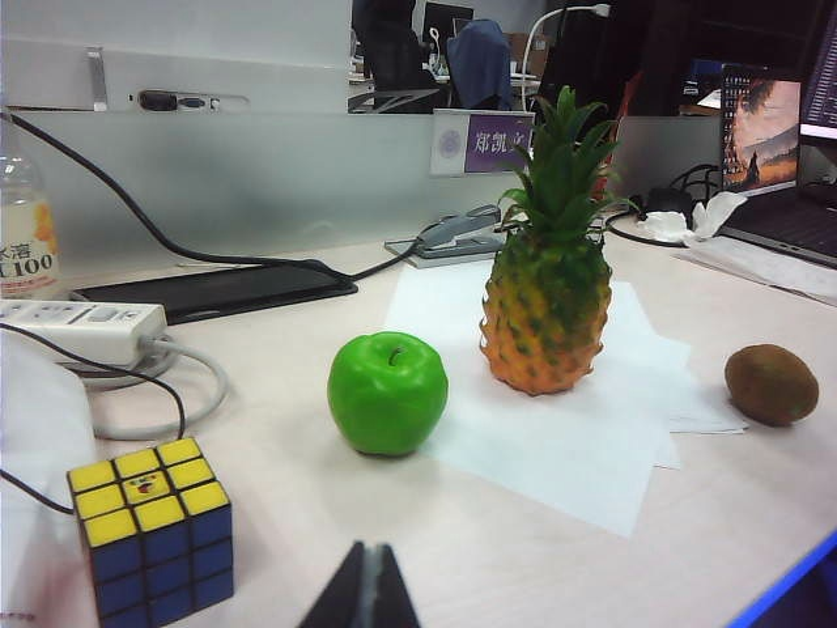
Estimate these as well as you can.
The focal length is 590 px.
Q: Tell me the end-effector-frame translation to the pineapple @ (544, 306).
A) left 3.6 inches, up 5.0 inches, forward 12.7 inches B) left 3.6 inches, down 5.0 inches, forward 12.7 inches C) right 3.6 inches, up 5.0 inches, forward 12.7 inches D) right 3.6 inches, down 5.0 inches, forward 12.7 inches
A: D)
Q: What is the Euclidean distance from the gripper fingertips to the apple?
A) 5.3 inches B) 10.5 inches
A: B)
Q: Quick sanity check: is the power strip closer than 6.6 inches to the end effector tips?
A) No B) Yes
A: A)
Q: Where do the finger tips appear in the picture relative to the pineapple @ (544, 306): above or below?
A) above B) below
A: B)
